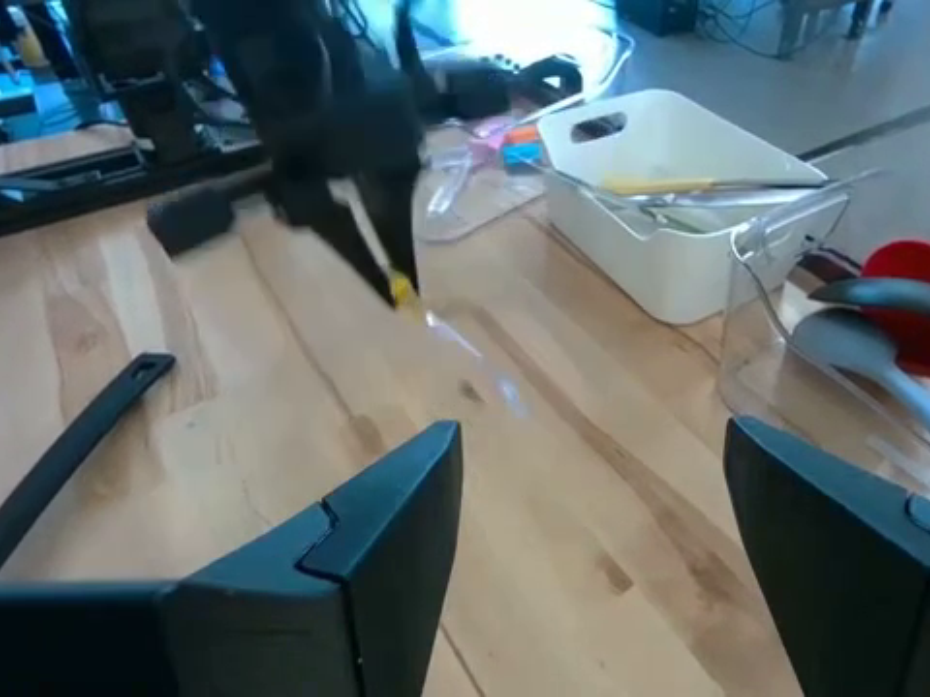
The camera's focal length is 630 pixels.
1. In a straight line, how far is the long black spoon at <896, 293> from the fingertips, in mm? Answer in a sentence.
The distance separating the long black spoon at <896, 293> from the fingertips is 304 mm.
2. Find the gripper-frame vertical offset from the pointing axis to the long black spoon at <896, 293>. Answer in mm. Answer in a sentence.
The TCP, moving up or down in the tool frame to center on the long black spoon at <896, 293>, needs to go 41 mm down.
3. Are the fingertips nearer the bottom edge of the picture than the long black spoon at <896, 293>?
Yes.
